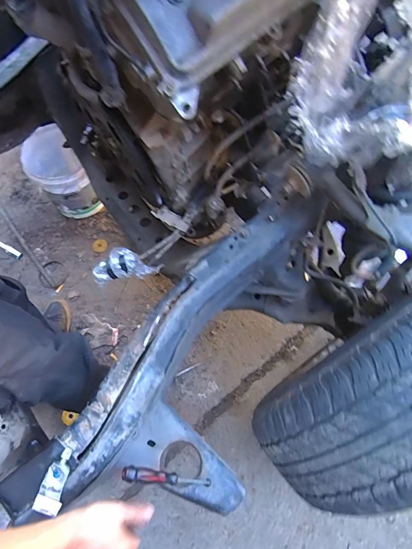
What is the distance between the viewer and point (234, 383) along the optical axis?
117.7 centimetres

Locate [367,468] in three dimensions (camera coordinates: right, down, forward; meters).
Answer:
(0.251, 0.304, 0.520)

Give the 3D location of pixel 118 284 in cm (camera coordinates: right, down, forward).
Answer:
(-34.7, 4.4, 133.6)

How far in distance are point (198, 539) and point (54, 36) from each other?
4.155ft

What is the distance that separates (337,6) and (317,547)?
126.5 cm

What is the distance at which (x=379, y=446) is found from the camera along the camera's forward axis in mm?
505

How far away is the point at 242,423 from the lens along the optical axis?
1.118 m

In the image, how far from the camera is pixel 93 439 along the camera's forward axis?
59.9cm

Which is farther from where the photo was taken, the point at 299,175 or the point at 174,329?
the point at 174,329

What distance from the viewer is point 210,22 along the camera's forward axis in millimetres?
394

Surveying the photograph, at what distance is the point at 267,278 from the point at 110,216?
894 millimetres

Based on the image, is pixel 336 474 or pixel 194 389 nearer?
pixel 336 474

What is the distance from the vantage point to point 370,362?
0.530 meters

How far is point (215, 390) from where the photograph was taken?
1.167m

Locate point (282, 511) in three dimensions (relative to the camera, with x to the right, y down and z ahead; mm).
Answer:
(238, 734, 1008)

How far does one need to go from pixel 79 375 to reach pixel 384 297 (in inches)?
24.92

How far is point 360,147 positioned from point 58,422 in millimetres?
1183

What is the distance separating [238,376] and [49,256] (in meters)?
0.894

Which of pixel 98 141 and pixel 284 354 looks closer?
pixel 98 141

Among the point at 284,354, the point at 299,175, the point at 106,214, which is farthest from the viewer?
the point at 106,214

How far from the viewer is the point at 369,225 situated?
0.561 m

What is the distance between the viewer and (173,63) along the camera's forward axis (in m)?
0.420

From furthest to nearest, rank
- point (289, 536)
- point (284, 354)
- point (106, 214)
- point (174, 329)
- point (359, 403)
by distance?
point (106, 214) → point (284, 354) → point (289, 536) → point (174, 329) → point (359, 403)
